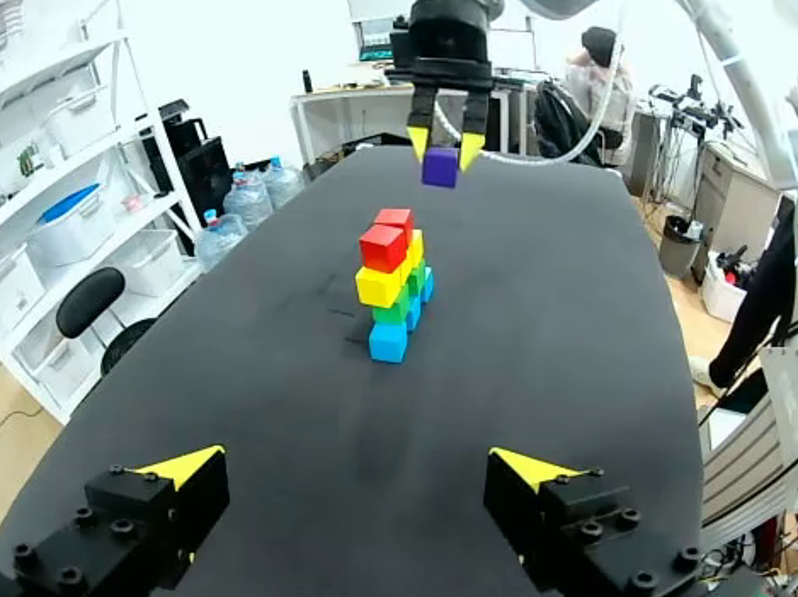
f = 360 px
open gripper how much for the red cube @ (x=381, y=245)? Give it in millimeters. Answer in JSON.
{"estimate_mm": 43}
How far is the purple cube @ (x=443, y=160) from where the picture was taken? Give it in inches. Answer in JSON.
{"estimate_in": 11.3}
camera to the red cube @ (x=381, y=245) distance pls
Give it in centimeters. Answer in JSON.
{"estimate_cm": 30.0}
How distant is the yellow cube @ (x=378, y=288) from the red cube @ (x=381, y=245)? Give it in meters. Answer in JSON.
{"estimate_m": 0.038}
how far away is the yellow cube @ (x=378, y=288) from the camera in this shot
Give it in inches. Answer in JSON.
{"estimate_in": 12.4}
